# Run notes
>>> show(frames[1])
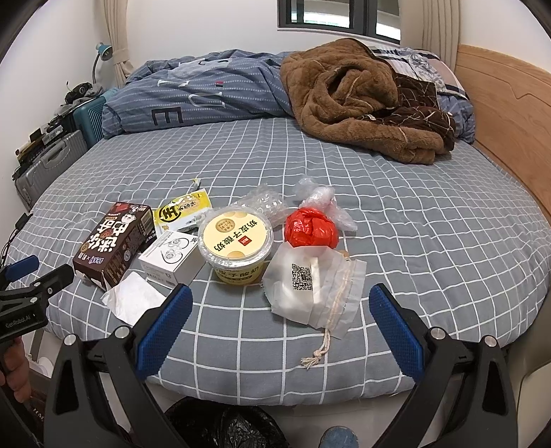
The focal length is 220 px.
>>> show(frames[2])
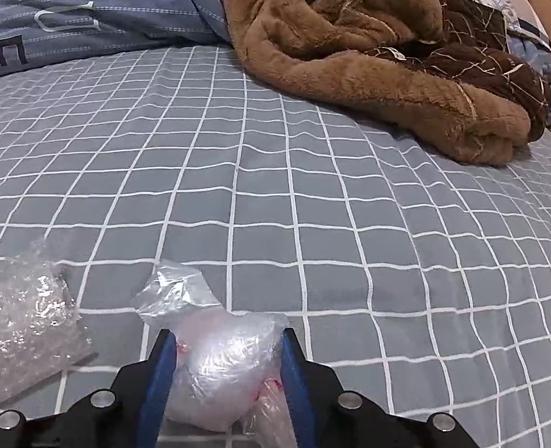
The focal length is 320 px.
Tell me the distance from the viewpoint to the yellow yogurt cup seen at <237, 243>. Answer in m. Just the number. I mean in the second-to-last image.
0.234
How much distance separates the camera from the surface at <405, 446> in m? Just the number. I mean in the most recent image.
0.059
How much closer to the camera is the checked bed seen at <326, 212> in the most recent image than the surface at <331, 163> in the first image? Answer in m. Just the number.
0.258
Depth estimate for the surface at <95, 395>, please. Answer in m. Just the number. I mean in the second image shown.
0.063
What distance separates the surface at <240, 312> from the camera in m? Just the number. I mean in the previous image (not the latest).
0.237
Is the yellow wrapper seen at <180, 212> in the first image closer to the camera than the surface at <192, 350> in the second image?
no
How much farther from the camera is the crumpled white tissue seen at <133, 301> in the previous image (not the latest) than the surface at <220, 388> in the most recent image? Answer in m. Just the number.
0.127
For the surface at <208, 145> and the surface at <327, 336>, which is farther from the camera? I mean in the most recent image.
surface at <208, 145>
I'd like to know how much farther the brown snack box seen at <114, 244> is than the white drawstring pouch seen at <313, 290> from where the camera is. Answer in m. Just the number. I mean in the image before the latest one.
0.039
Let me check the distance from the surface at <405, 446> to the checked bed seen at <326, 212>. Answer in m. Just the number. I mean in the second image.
0.216
